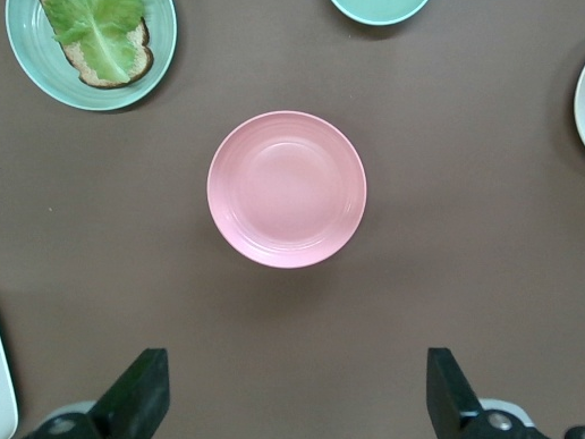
Is the pink plate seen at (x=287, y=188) on the gripper's line, within 2.3 cm?
Answer: No.
From the fingertips, how far forward (along the gripper axis) is the pink plate (cm)? Just the number.
Answer: 40.5
